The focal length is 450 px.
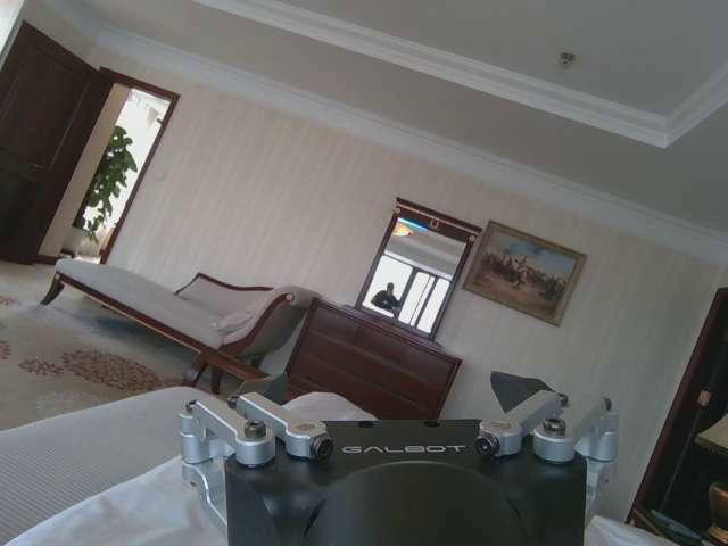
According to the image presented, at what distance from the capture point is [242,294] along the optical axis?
147.42 inches

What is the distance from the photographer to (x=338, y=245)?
380.3 centimetres

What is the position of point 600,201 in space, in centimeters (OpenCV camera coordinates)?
(184.4, -61.1, 351.9)

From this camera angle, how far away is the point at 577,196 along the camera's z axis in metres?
3.550

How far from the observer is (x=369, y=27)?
2.787 meters

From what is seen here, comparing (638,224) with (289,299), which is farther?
(638,224)

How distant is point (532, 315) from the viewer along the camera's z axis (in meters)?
3.512

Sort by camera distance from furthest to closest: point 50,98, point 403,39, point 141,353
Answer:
point 50,98 > point 141,353 > point 403,39

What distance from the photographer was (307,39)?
2957 mm

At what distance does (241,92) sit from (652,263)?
12.255 feet

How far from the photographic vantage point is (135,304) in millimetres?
3229

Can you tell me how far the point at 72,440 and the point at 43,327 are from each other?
2302 mm

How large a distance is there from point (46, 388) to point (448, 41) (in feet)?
9.292

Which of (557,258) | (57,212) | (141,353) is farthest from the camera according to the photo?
(57,212)

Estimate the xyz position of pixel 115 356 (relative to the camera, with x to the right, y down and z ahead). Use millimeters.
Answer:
(-1641, 506, 2925)

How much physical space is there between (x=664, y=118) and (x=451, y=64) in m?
1.270

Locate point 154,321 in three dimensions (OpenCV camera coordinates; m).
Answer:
(-1.511, 0.299, 3.193)

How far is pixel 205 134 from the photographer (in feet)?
13.406

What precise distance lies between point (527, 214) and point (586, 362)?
4.052ft

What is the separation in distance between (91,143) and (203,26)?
6.425ft

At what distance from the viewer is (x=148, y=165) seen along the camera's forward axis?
413.6cm

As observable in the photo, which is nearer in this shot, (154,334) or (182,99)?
(154,334)
